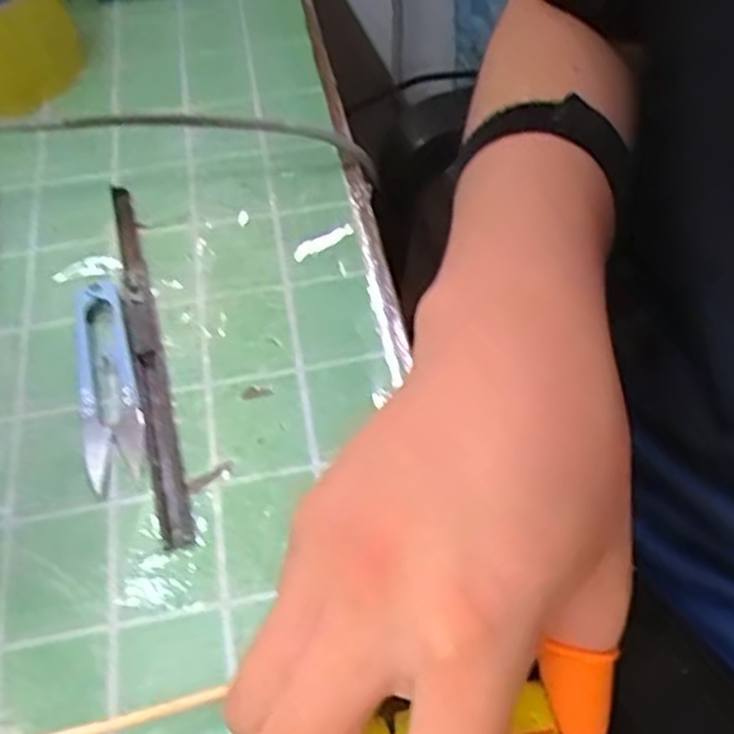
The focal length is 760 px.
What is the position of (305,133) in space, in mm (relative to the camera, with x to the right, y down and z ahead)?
(-32, -122, 408)

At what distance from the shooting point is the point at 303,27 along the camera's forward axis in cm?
47.8

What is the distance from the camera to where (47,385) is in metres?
0.322

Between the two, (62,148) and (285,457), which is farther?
(62,148)

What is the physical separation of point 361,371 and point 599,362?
0.128 metres

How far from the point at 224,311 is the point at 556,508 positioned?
0.205 m

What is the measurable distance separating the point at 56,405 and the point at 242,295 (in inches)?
3.60

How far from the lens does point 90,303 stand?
339mm

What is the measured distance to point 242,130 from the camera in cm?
39.5

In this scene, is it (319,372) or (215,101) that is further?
(215,101)

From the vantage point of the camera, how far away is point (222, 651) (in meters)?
0.253

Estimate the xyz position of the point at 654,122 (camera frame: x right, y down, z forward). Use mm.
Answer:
(103, -88, 275)

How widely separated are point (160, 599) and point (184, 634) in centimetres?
1.6

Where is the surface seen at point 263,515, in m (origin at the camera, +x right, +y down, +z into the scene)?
(-0.038, 0.055, 0.277)

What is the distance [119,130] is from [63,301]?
3.87 inches

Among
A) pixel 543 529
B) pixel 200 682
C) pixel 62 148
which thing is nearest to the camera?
pixel 543 529

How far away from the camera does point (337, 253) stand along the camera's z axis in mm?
357

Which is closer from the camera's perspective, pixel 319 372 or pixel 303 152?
pixel 319 372

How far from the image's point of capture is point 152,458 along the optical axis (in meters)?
0.298

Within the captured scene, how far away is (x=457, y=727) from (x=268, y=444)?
0.155 metres

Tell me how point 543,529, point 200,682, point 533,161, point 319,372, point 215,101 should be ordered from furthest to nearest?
point 215,101
point 319,372
point 533,161
point 200,682
point 543,529

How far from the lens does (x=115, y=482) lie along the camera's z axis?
29.2cm

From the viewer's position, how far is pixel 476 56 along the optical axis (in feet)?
2.135
